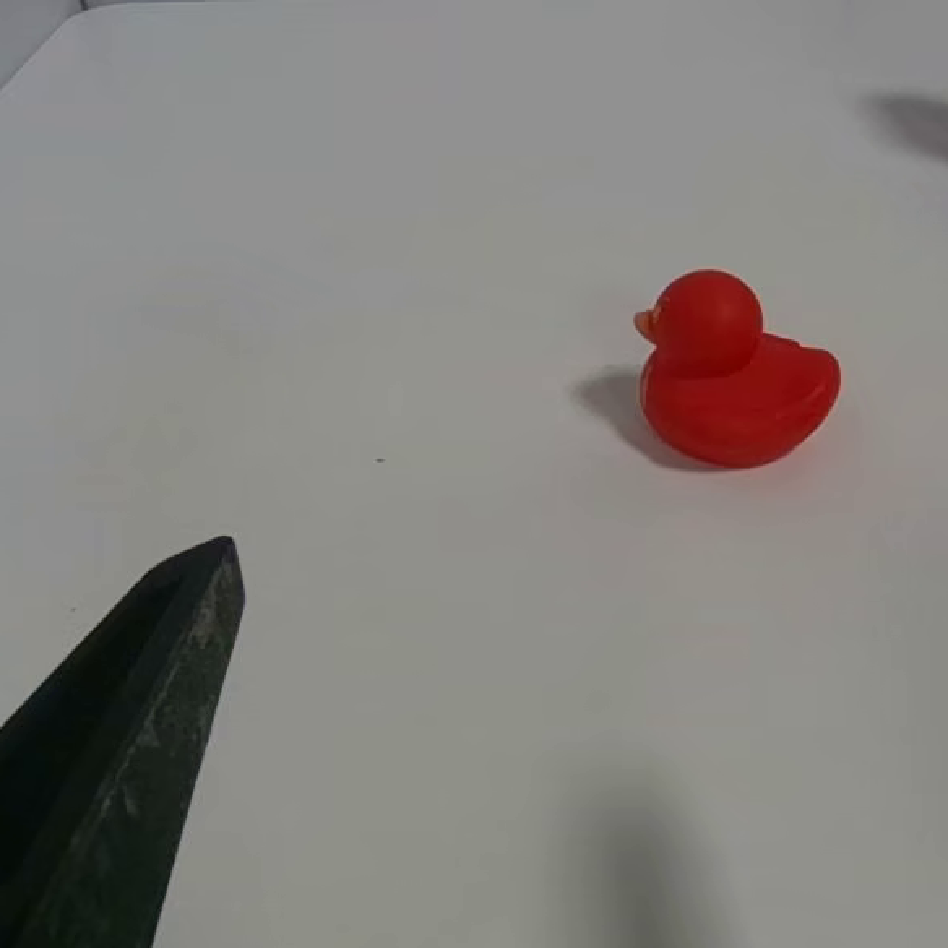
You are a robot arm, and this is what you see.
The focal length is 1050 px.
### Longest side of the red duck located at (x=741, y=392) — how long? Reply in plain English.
Roughly 2.4 inches at its longest.

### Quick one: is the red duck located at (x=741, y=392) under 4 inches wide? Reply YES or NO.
YES

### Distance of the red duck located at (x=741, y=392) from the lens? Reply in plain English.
12.0 inches, roughly.

